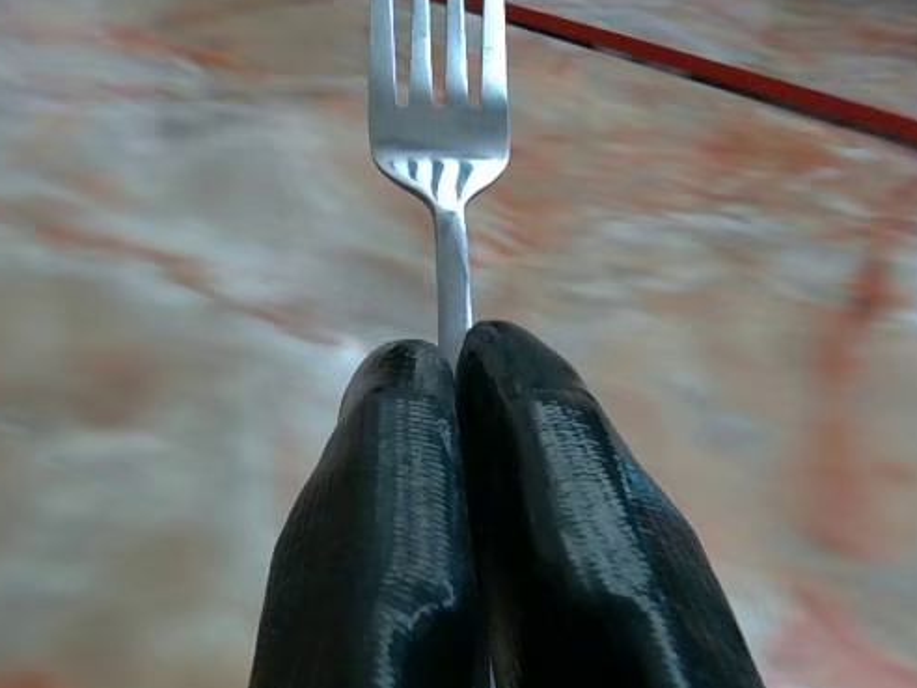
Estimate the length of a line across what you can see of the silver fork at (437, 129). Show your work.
Real size ≈ 2.5 cm
Edge pixels: (369, 129), (507, 129)
Apparent size = 507 - 369 = 138 px
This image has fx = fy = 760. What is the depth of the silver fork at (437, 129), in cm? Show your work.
Distance from the camera = focal length × real size / apparent size = 760 × 2.5 / 138 = 13.8 cm
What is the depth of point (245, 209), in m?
0.381
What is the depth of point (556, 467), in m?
0.066
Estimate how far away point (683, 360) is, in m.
0.319
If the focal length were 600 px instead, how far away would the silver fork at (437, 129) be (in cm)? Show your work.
Distance from the camera = focal length × real size / apparent size = 600 × 2.5 / 138 = 10.9 cm
